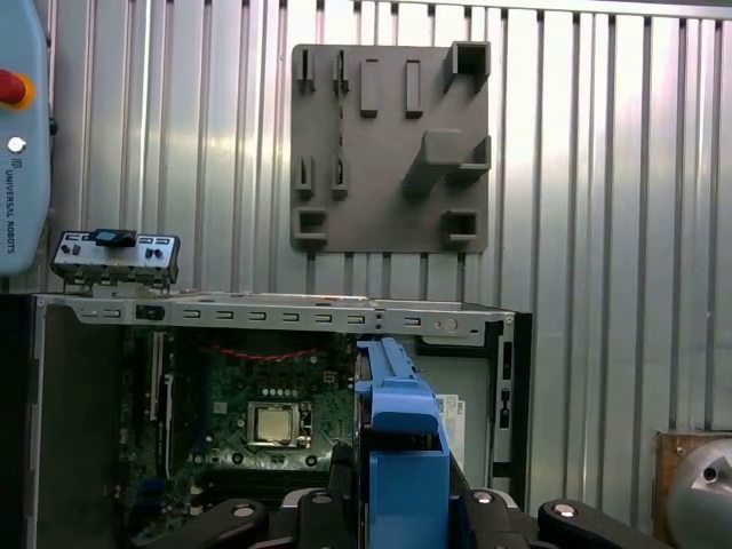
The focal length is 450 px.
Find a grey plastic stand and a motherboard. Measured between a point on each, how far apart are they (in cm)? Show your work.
Grey plastic stand: pixel (392, 142), depth ≈ 47.2 cm
Motherboard: pixel (232, 412), depth ≈ 45.3 cm
Difference in the image plane ≈ 32.1 cm
Depth difference = 47.2 − 45.3 = 1.9 cm
Distance = √(difference in the image plane² + depth difference²) = √(32.1² + 1.9²) = 32.2 cm
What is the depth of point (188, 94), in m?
0.471
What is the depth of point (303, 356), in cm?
45.6
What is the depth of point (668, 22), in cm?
49.3
